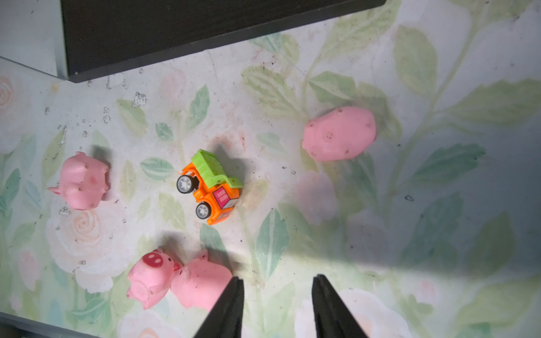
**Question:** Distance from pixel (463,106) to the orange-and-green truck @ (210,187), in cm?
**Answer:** roughly 18 cm

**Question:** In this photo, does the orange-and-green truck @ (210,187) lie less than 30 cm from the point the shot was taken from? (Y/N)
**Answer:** Y

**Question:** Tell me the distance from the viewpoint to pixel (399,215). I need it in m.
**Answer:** 0.14 m or so.

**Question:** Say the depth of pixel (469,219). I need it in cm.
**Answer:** Approximately 13 cm.

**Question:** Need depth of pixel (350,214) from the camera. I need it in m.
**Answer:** Around 0.14 m.

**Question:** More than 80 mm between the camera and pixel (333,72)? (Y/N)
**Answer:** Y

